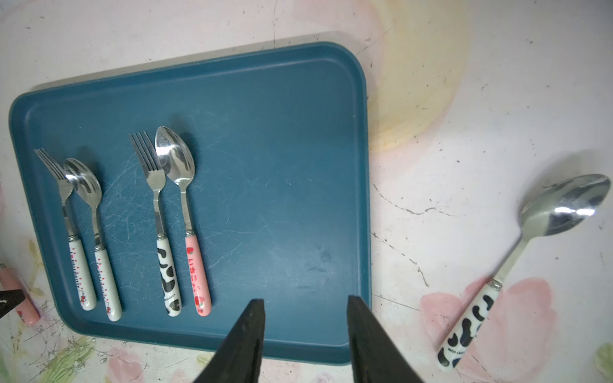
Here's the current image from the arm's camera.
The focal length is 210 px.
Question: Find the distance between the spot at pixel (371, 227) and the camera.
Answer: 19.3 centimetres

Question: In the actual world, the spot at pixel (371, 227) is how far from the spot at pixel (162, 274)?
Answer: 21.8 centimetres

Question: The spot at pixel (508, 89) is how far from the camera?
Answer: 16.0 centimetres

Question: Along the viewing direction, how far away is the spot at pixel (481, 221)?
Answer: 17.6 centimetres

